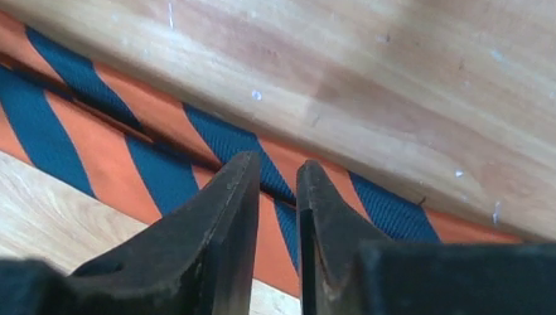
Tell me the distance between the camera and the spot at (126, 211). 203 mm.
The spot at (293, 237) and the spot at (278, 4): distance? 80 mm.
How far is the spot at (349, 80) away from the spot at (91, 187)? 103 mm.
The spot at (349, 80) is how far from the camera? 165 mm.
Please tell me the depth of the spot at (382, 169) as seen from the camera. 178 mm.
